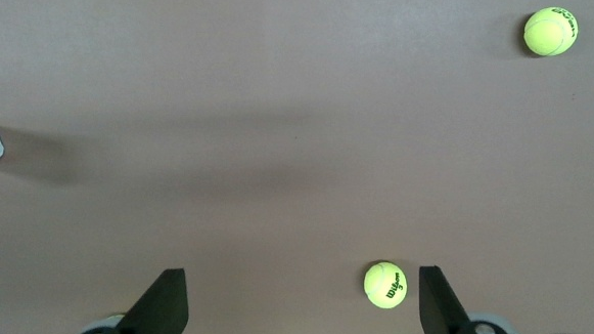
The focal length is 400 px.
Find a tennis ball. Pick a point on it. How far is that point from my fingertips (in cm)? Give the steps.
Where the fingertips would meet: at (303, 273), depth ≈ 16.4 cm
Tennis ball: at (550, 29), depth ≈ 53.8 cm
Ahead = object depth − fingertip depth = 53.8 − 16.4 = 37.4 cm
Right of the fingertips ≈ 31.4 cm
Down from the fingertips ≈ -19.6 cm
Total distance = √(ahead² + right² + down²) = √(37.4² + 31.4² + (-19.6)²) = 52.6 cm
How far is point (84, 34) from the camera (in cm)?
60.7
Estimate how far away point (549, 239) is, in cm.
65.0
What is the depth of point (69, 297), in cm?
69.0
